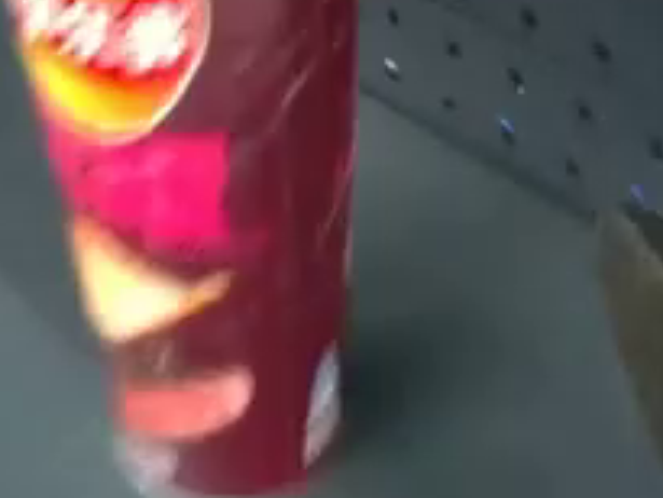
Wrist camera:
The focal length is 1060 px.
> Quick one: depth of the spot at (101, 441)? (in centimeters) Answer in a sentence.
It's roughly 31.4 centimeters from the lens.
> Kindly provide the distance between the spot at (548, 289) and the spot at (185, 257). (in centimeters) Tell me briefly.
Close to 17.6 centimeters.
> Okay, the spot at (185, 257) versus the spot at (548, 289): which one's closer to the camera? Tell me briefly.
Looks like the spot at (185, 257).
